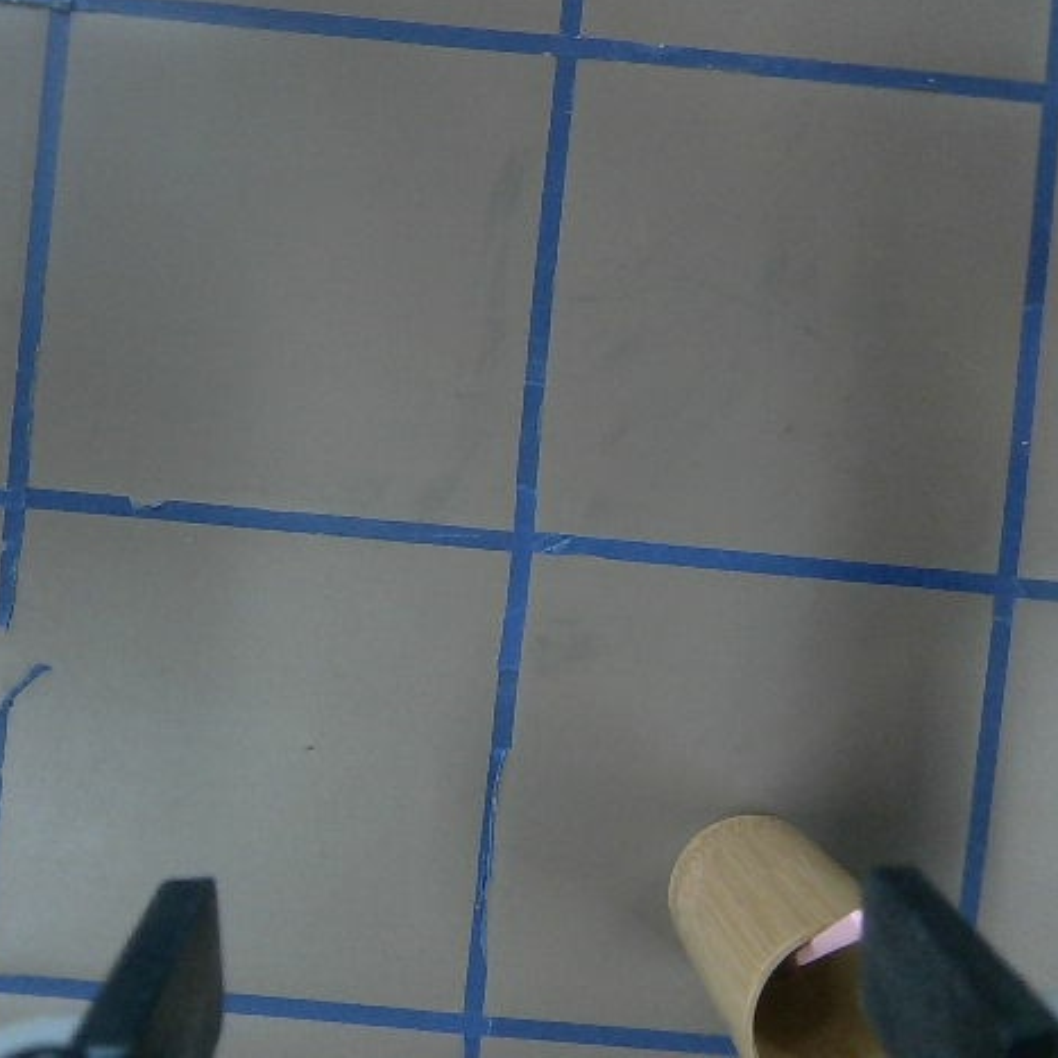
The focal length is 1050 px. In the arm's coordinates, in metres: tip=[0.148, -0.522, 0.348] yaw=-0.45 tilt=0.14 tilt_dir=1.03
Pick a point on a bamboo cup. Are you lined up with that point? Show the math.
Bamboo cup: at (755, 889)
Where the gripper would land: (475, 655)
Error right in the picture: about 0.112 m
Error up in the picture: about -0.092 m
Picture right, in the arm's axes = (cos(yaw), sin(yaw)) = (cos(-0.45), sin(-0.45)) = (0.900, -0.435)
Picture up, in the arm's axes = (-sin(yaw), cos(yaw)) = (0.435, 0.900)
Move = error right * picture right + error up * picture up = 0.112 * (0.900, -0.435) + (-0.092) * (0.435, 0.900) = (0.061, -0.132) m
Goal = tip + move = (0.148, -0.522) + (0.061, -0.132) = (0.209, -0.654) m
Distance to move = sqrt(0.061^2 + (-0.132)^2) = 0.145 m
Lined up (within 0.02 m)? 0.145 >= 0.02, so no
